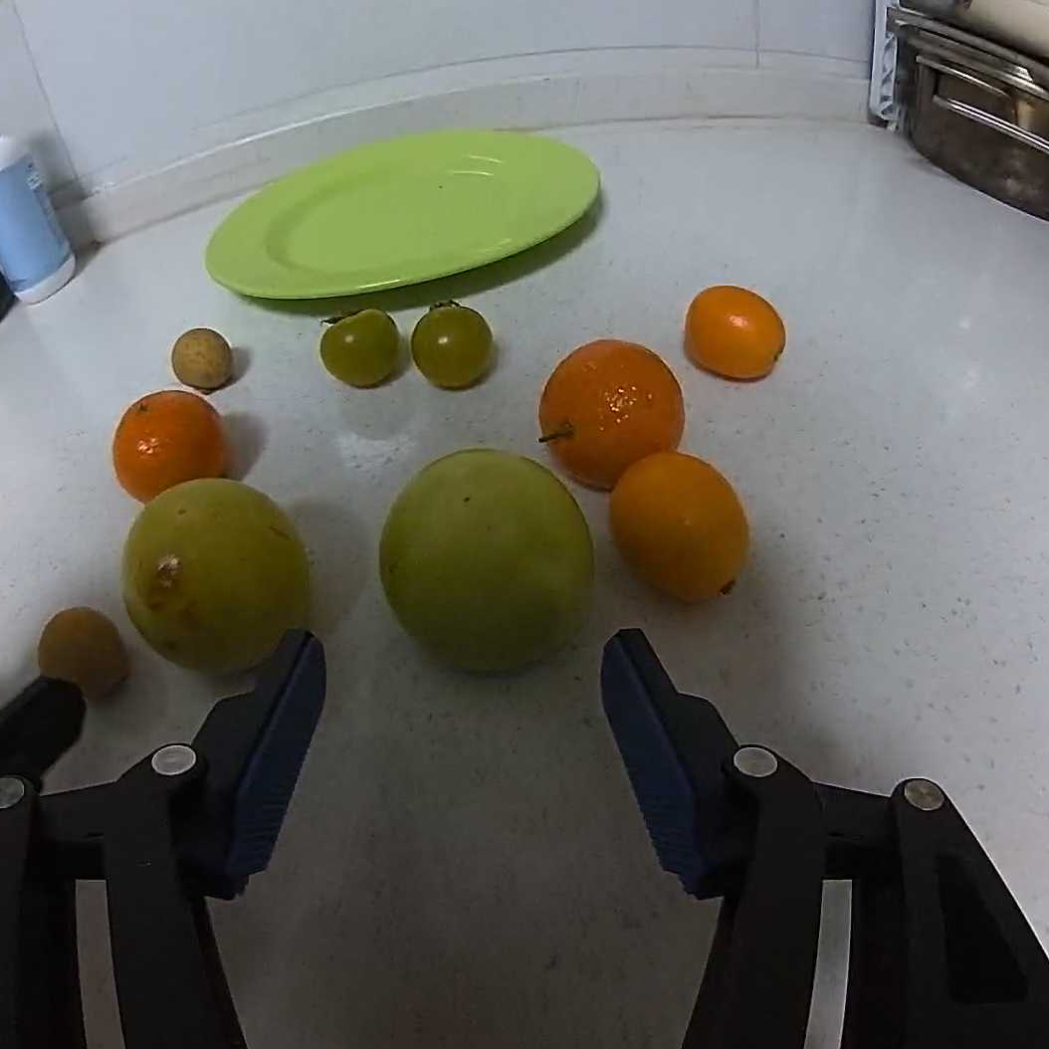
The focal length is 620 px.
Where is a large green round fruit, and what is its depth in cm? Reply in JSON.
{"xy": [484, 562], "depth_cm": 12.0}
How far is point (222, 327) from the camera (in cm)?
28.1
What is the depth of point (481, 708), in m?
0.139
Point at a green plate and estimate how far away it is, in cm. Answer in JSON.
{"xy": [401, 212], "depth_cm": 32.9}
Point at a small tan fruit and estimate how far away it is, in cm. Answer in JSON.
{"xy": [202, 360], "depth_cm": 23.1}
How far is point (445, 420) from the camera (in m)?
0.209
